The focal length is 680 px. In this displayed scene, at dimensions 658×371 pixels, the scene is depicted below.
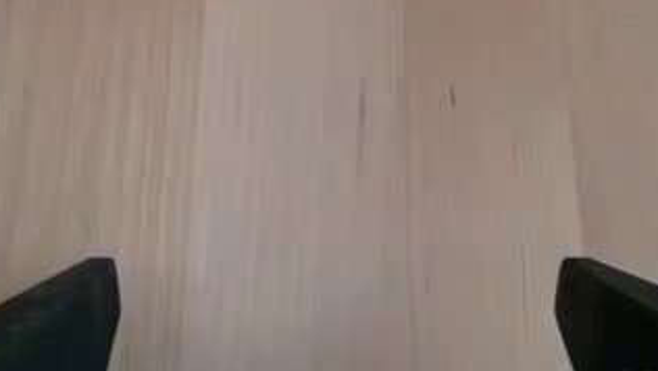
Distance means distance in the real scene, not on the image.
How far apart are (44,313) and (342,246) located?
0.228ft

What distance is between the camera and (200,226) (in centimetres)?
12.8

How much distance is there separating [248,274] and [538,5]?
109 mm

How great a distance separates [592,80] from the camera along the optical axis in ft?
0.605

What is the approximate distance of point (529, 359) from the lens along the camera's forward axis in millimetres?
151

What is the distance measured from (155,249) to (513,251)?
8.1cm

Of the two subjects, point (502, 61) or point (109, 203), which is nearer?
point (109, 203)

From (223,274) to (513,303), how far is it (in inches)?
2.61

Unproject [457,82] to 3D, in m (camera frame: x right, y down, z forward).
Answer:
(0.030, -0.024, 0.165)

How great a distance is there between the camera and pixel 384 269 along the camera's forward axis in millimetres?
142

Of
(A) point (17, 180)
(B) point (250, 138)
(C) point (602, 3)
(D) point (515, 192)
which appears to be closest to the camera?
(A) point (17, 180)

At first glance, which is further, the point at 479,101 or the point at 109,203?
the point at 479,101

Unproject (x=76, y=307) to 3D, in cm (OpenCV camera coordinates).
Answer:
(-3.3, 1.6, 8.7)

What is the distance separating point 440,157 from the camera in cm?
15.7

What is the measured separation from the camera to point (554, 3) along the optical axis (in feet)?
0.612

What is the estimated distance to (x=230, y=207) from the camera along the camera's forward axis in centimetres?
13.2

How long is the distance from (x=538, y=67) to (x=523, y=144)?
0.076 ft

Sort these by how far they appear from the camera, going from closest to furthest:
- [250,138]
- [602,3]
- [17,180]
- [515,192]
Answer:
1. [17,180]
2. [250,138]
3. [515,192]
4. [602,3]

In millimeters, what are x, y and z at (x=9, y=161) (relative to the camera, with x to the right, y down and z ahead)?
(-57, -4, 117)

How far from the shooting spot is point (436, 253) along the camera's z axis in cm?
14.9

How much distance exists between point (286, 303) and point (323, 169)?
0.029 meters

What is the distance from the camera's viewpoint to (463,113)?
163mm

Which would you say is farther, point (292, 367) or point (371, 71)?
point (371, 71)
